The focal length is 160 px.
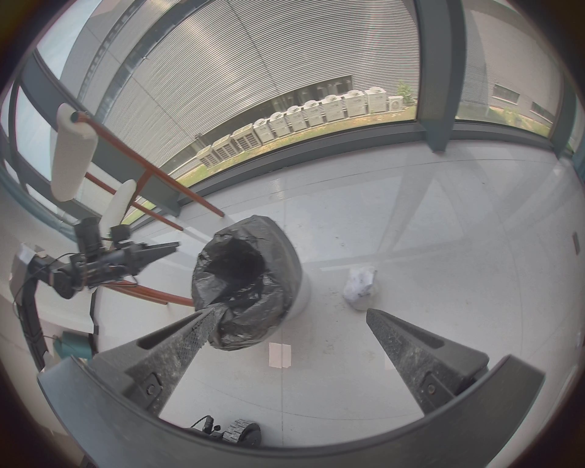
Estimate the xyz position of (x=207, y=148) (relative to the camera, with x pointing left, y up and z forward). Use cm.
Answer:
(41.3, 42.2, 66.6)

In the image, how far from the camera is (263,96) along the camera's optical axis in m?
0.470

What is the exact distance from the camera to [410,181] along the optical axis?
1.504ft

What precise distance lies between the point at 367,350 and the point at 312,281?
0.251 meters

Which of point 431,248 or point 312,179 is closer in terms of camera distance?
point 431,248

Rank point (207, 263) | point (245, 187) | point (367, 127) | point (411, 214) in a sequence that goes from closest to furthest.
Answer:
point (207, 263) < point (411, 214) < point (367, 127) < point (245, 187)

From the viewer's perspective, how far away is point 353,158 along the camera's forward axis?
1.914 feet

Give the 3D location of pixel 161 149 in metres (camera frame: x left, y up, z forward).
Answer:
(0.692, 0.451, 0.626)

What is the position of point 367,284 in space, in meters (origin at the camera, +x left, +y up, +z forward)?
(-0.168, -0.111, 0.325)

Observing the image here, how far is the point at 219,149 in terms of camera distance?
67.8 centimetres

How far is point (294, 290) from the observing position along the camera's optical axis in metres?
0.252

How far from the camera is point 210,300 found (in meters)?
0.283

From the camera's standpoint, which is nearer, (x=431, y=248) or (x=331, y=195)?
(x=431, y=248)

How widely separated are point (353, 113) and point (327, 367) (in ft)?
2.856

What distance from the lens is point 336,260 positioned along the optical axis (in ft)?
1.524

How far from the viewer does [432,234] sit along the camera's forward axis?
0.376m

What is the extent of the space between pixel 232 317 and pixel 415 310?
441 mm

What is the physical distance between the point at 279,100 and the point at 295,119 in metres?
0.102

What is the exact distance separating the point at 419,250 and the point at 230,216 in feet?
2.443

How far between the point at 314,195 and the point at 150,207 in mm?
1381

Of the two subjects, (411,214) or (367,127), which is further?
(367,127)

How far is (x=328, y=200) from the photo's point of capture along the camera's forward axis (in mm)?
552

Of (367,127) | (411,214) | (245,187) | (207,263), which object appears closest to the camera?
(207,263)
